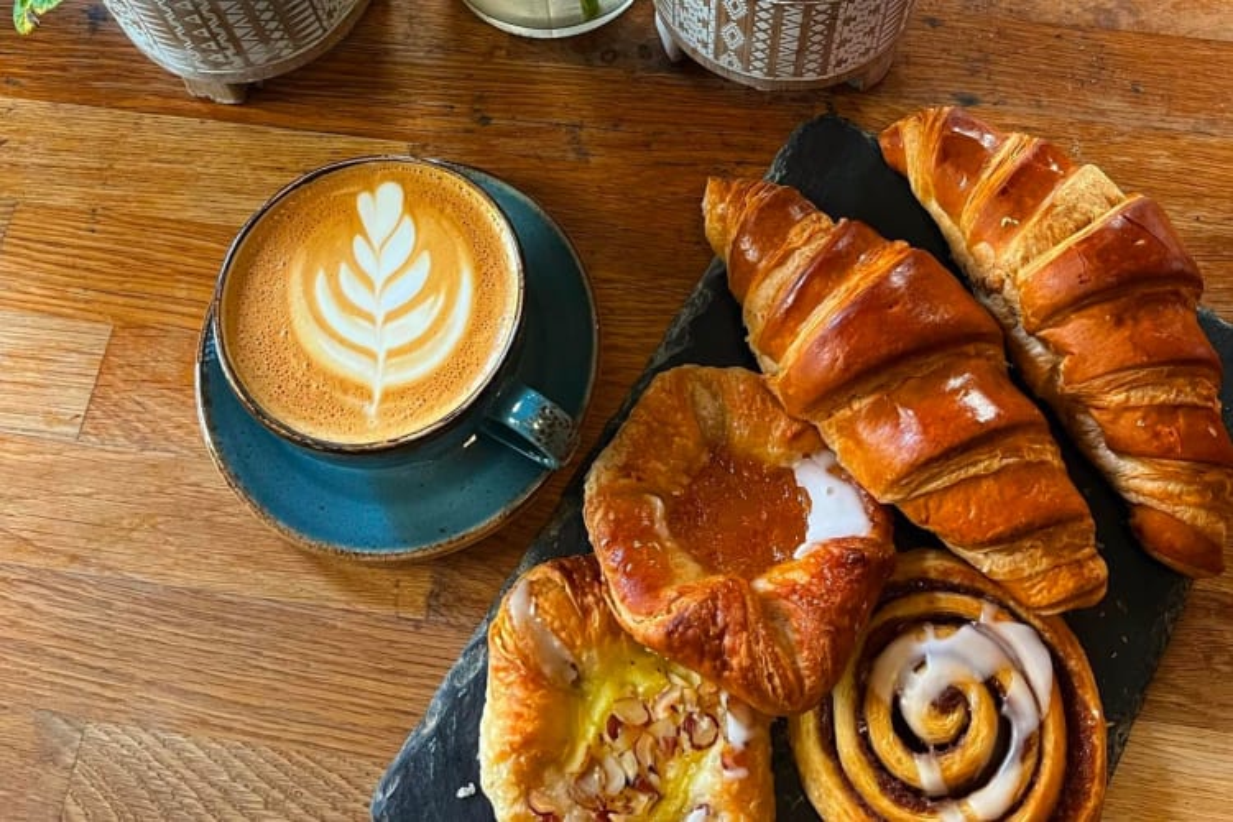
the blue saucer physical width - 13 cm.
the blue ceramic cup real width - 11 cm.
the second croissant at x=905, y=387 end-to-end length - 19 cm.
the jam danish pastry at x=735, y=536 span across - 12 cm.
